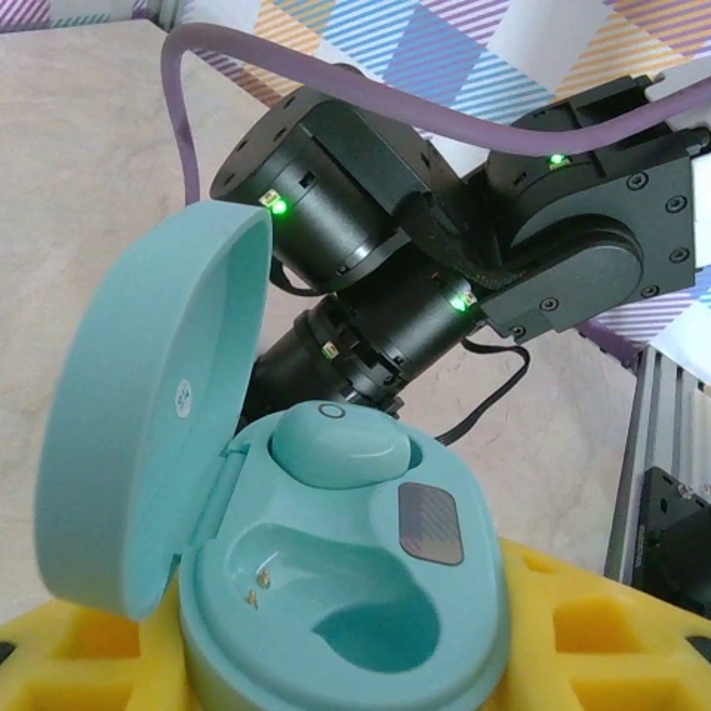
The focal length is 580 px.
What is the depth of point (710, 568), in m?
0.407
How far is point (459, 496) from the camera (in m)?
0.083
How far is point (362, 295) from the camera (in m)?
0.252
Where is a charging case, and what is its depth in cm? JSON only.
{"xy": [326, 541], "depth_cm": 7.2}
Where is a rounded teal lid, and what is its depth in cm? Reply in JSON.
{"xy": [154, 376], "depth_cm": 5.1}
